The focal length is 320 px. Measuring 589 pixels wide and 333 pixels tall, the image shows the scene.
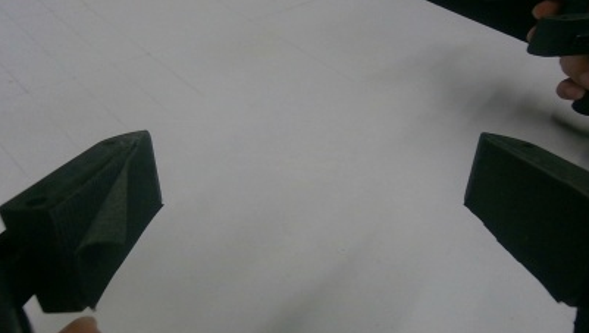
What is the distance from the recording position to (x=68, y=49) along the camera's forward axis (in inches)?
10.17

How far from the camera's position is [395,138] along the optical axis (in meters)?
0.254

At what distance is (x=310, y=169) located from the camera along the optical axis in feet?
0.711

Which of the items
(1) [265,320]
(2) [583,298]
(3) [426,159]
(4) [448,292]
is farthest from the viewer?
(3) [426,159]

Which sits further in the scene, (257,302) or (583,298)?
(257,302)

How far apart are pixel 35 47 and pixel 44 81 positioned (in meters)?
0.047

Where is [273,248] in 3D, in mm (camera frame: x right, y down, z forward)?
(-11, 45, 175)

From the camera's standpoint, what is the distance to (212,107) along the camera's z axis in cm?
24.1

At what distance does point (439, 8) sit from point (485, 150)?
0.489 meters

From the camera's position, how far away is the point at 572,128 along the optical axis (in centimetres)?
30.9

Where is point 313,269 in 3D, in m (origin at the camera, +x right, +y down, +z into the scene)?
(0.010, 0.055, 0.171)

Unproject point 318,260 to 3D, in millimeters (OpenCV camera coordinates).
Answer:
(13, 51, 175)

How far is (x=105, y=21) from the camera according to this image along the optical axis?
0.294 meters

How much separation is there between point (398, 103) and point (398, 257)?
0.504 feet

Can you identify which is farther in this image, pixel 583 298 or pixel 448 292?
pixel 448 292

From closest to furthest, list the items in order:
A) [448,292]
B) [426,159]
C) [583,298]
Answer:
[583,298] → [448,292] → [426,159]

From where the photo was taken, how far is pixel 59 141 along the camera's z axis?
0.646ft

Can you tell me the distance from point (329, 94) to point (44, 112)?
0.685 ft

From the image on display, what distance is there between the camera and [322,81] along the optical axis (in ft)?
0.947

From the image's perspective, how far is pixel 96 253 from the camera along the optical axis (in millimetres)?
65

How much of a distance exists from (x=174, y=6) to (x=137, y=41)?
0.262 ft

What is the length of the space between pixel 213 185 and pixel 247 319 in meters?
0.080

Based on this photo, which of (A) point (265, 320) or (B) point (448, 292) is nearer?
(A) point (265, 320)
